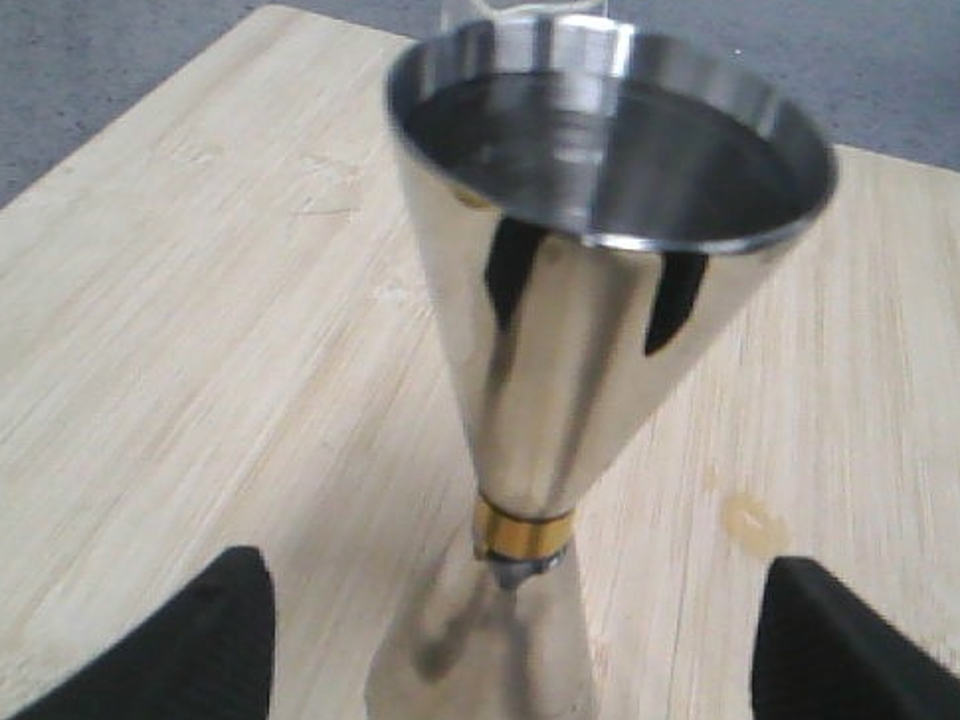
Q: Along the line the hand is pointing, how far ahead of the fingertips does the jigger at (x=608, y=182) lie (centimetres)?
A: around 1.2 cm
Q: For alignment with the jigger at (x=608, y=182), is a left correction of the hand required? Answer yes or no.
A: no
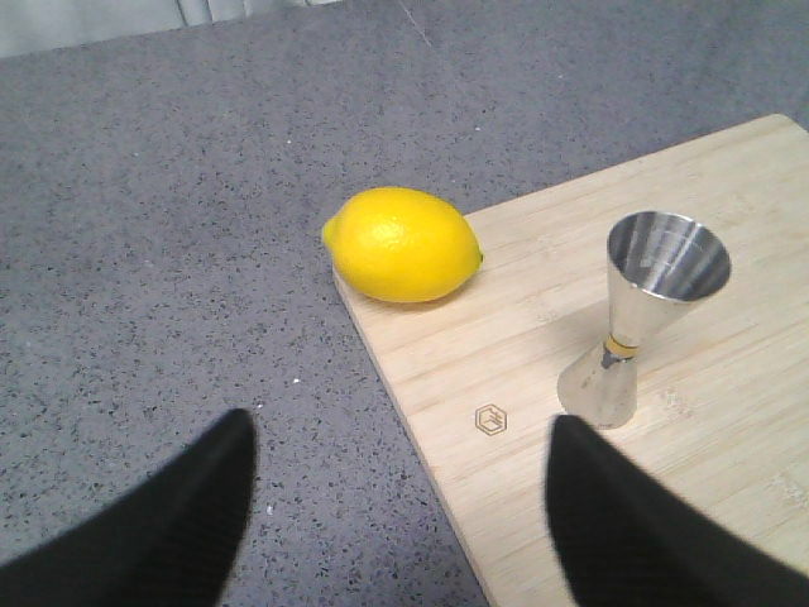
Q: Along the line the hand is pointing, how far ahead of the fingertips does the jigger at (x=670, y=262) lie (centimetres)?
A: around 15.1 cm
Q: For alignment with the small stamped logo at (x=489, y=417), is a left correction of the hand required? Answer yes or no.
A: no
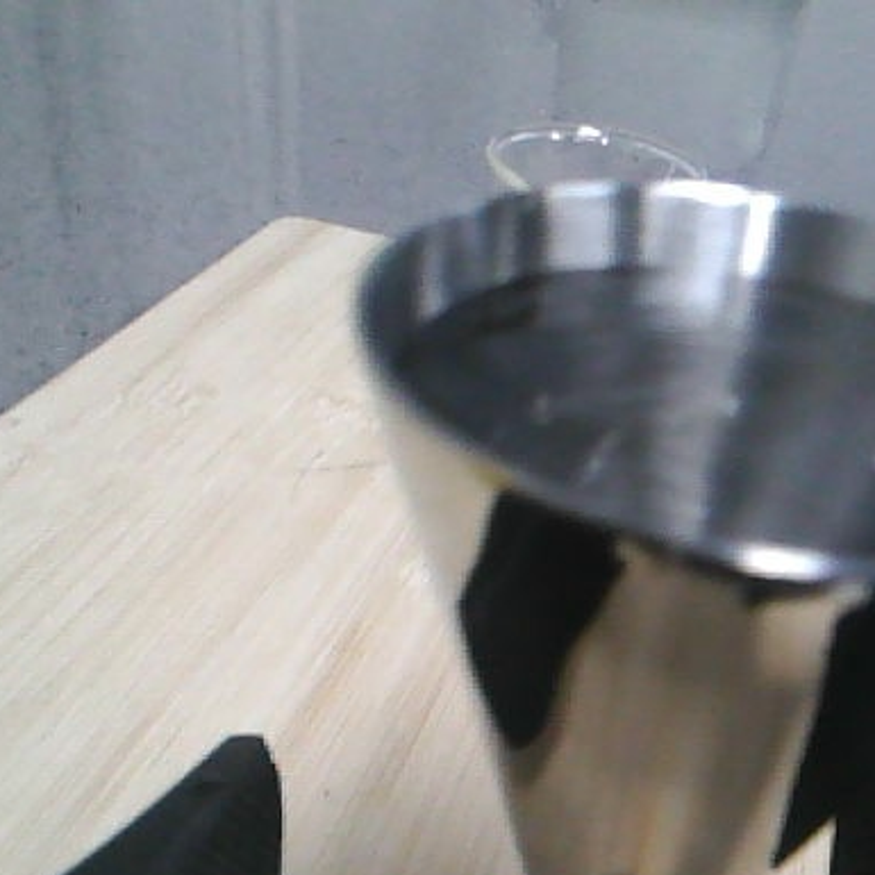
Q: For alignment with the jigger at (x=751, y=460), is a left correction of the hand required? Answer yes or no.
A: no
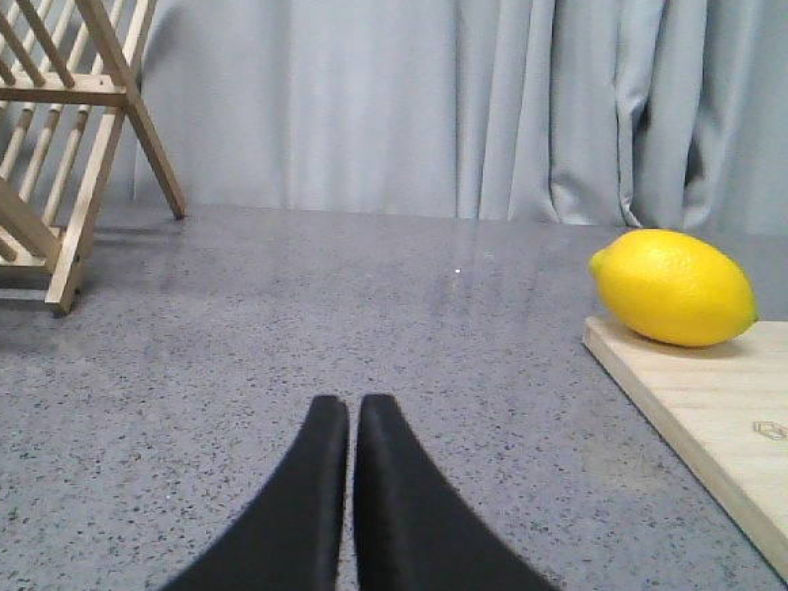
Q: For alignment with the small stamped logo at (x=768, y=429), is a left correction of the hand required? Answer yes or no.
A: no
